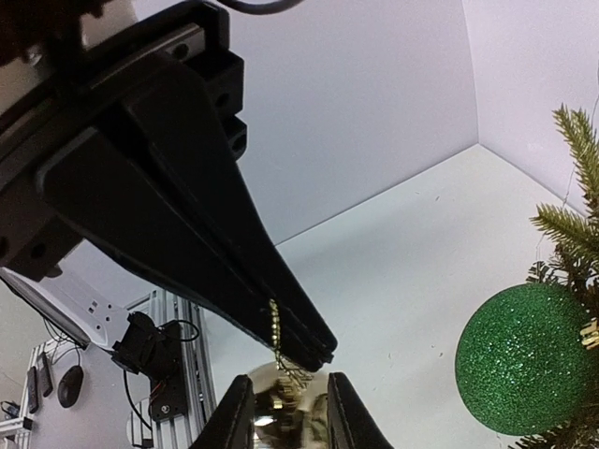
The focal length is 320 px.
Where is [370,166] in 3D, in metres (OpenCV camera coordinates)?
(0.152, -0.115, 0.618)

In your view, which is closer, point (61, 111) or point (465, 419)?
point (61, 111)

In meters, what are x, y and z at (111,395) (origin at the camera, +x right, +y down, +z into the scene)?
(-0.358, 0.337, 0.506)

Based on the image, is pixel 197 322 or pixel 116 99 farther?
pixel 197 322

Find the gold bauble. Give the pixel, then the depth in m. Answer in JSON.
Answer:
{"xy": [281, 416], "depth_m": 0.096}

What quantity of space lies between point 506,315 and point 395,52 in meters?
0.516

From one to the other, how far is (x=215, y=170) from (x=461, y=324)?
0.444 metres

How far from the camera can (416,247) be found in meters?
0.525

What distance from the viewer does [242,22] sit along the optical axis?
16.06 inches

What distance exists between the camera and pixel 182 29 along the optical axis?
8.2 centimetres

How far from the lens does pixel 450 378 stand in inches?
13.81

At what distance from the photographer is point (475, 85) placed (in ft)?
1.872

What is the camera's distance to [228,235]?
0.067m

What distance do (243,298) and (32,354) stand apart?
1054 millimetres

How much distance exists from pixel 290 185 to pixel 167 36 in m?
0.514

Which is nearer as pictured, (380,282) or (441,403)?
(441,403)

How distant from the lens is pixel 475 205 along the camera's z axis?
1.761 feet

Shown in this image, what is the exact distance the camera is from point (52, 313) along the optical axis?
572 mm
